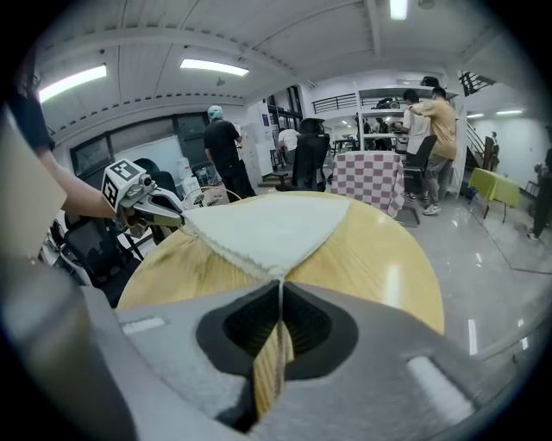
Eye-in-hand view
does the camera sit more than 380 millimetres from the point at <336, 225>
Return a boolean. false
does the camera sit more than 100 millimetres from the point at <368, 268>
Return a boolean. true
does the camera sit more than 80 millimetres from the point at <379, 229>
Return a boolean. true
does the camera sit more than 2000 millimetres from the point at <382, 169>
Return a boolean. false
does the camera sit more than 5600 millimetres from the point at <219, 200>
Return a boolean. false
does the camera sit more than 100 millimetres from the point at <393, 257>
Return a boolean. true
